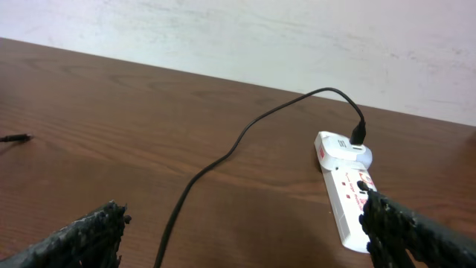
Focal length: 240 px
Query: Which way must the camera pan, left or right, for the power strip near 346,201 to arrive at the middle of the frame?
Result: Right
Query: If the power strip near 346,201 slid a bit rightward in the camera's view, would the room between it and the gripper become larger or smaller?
Result: Larger
Query: Suppose the planner mirrors the frame horizontally. Which side, right or left, holds the white adapter near 343,149?
Result: Left
